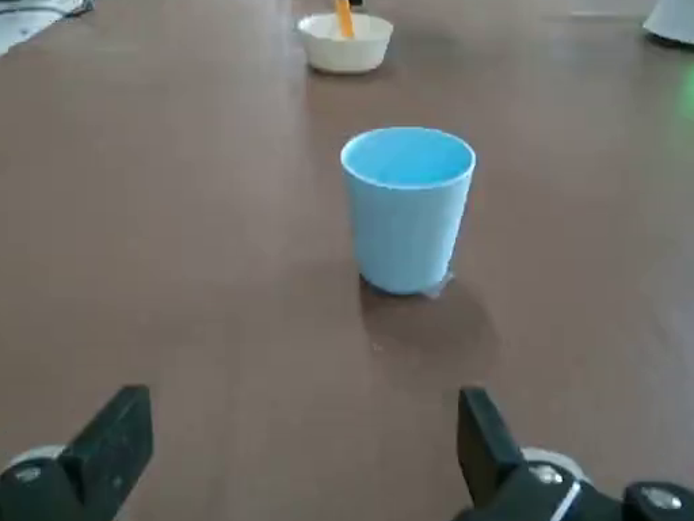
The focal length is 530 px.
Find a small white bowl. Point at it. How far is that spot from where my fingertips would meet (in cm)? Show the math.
Where the fingertips would meet: at (308, 394), depth: about 15.6 cm
Small white bowl: at (331, 53), depth: about 62.8 cm
Forward = object depth - fingertip depth = 62.8 - 15.6 = 47.2 cm
Right of the fingertips: about 0.3 cm
Down from the fingertips: about -25.3 cm
Total distance = sqrt(forward^2 + right^2 + down^2) = sqrt(47.2^2 + 0.3^2 + (-25.3)^2) = 53.6 cm
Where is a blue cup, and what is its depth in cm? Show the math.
Location: (407, 174)
Opposite edges: (407, 128), (407, 293)
Span in the image = 293 - 128 = 165 px
True span: about 10.0 cm
Distance from the camera = focal length * true span / span in the image = 530 * 10.0 / 165 = 32.1 cm
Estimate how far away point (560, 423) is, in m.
0.253
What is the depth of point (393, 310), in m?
0.314
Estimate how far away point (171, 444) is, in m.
0.240
